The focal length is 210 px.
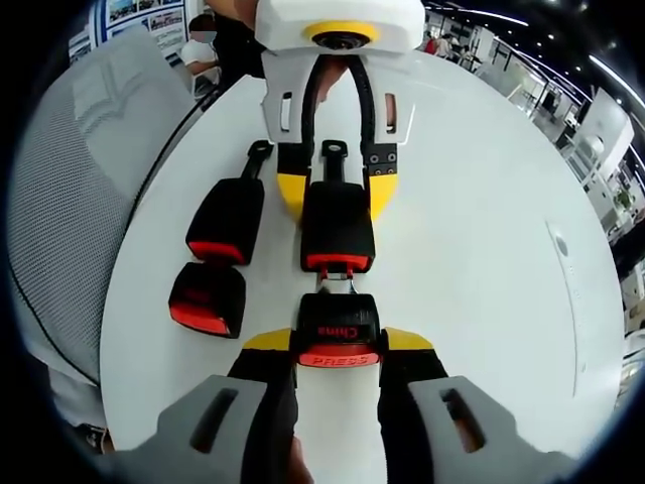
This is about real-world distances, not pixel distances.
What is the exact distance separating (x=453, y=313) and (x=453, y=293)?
17 millimetres

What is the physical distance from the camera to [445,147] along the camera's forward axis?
0.250 metres

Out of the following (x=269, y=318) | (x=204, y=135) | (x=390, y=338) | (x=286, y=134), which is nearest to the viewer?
(x=390, y=338)

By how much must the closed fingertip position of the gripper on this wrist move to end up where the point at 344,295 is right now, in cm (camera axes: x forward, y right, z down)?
(0.5, 0.6, -2.9)

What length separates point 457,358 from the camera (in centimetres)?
12.7

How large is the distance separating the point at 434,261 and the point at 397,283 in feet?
0.143

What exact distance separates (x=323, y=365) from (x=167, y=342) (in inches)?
4.75

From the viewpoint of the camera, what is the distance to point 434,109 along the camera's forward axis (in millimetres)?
310

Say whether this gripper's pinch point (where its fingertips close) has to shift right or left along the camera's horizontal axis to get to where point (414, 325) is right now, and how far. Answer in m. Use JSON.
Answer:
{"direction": "right", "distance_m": 0.059}

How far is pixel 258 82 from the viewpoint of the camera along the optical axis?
1.167 feet

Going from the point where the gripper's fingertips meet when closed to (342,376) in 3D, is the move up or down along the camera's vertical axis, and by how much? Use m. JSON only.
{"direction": "down", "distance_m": 0.025}

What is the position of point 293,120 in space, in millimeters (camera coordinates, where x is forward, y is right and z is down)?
(110, -21, -72)

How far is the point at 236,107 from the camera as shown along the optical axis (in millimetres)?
288

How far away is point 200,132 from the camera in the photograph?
0.251 meters

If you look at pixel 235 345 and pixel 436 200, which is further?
pixel 436 200

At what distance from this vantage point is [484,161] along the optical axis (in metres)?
0.249

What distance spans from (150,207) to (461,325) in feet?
1.083

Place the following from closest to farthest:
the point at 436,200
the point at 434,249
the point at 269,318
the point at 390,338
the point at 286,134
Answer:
the point at 390,338, the point at 286,134, the point at 269,318, the point at 434,249, the point at 436,200

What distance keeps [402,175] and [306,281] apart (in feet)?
0.495

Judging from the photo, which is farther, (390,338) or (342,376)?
(342,376)

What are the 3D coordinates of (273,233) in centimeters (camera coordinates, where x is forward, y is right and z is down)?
(17.1, -4.5, -0.8)

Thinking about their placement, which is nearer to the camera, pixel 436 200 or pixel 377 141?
pixel 377 141

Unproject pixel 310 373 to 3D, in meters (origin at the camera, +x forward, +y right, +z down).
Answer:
(0.121, -0.012, 0.085)

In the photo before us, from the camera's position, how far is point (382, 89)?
0.097m

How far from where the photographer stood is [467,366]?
4.86 inches

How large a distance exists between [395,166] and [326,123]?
16.6cm

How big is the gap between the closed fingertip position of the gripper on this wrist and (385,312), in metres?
0.044
